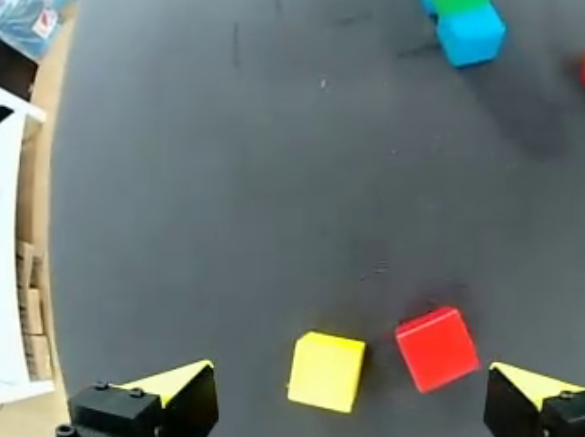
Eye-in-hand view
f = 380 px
The horizontal direction the red cube at [436, 347] must move in the image to reach the yellow cube at [326, 361] is left.
Which way the yellow cube at [326, 361] moves to reach the blue cube at [472, 36], left or right in the image: right.
Considering only the image's vertical axis, the way the yellow cube at [326, 361] lies from the blue cube at [472, 36] is down.
